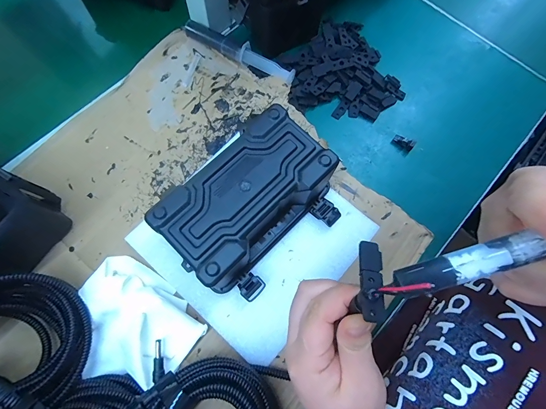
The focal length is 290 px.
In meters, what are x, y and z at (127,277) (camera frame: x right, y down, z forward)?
(-0.152, 0.076, 0.304)

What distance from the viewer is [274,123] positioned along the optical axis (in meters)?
0.269

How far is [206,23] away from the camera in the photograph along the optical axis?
386 mm

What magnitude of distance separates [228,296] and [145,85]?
0.287 metres

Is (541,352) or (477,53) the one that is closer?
(541,352)

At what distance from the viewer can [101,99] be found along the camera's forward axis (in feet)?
1.218

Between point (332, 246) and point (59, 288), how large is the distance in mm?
273

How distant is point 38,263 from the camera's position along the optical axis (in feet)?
1.007

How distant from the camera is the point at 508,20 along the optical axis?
0.432 meters

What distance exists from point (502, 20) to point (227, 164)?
479mm

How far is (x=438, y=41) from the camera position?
0.421 metres

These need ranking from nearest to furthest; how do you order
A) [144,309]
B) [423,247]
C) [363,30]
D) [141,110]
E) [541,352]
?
[541,352]
[144,309]
[423,247]
[141,110]
[363,30]

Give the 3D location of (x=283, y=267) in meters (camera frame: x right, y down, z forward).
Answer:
(0.011, 0.068, 0.314)

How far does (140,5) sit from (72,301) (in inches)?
16.48

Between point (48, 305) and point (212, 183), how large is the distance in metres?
0.204

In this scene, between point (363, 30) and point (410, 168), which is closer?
point (410, 168)

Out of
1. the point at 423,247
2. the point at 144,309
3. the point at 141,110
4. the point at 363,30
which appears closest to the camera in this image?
the point at 144,309

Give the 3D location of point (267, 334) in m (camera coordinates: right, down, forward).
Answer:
(-0.006, 0.132, 0.295)

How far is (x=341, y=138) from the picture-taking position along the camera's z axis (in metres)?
0.373

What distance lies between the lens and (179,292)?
0.304 m

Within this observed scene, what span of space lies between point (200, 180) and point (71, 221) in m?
0.180

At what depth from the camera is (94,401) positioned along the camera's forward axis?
25.7cm

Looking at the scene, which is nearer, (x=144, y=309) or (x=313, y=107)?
(x=144, y=309)
